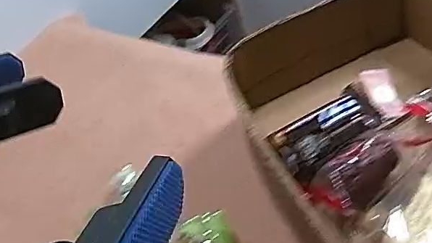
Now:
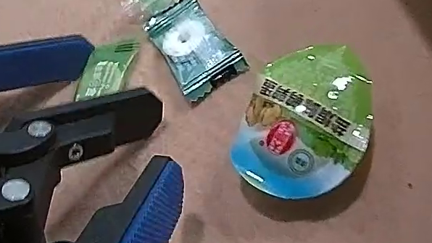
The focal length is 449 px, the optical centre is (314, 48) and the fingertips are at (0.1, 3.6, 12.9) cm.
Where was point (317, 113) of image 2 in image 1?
out of view
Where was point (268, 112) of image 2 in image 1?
out of view
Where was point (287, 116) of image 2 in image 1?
out of view
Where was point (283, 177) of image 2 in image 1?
out of view
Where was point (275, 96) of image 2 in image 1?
[187, 239]
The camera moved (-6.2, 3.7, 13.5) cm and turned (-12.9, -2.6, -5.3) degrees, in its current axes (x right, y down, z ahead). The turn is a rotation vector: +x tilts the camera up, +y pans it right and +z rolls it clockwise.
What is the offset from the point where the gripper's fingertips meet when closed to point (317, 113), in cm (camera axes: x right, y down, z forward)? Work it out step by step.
Same point in image 1: out of view, so can't triangulate
Depth ≈ 12.7 cm
Right of the camera = (x - centre x) × depth / focal length = (317 - 314) × 12.7 / 449 = 0.1 cm
Down from the camera = (y - centre y) × depth / focal length = (113 - 48) × 12.7 / 449 = 1.8 cm
Offset = (right, down, depth) - fingertips = (0.1, 1.8, 12.7) - (0.1, 3.6, 12.9) = (0.0, -1.8, -0.2) cm
Between the fingers? maybe
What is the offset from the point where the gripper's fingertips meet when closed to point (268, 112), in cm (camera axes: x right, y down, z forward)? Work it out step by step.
Same point in image 1: out of view, so can't triangulate
Depth ≈ 13.0 cm
Right of the camera = (x - centre x) × depth / focal length = (268 - 314) × 13.0 / 449 = -1.3 cm
Down from the camera = (y - centre y) × depth / focal length = (112 - 48) × 13.0 / 449 = 1.9 cm
Offset = (right, down, depth) - fingertips = (-1.3, 1.9, 13.0) - (0.1, 3.6, 12.9) = (-1.4, -1.7, 0.1) cm
Between the fingers? maybe
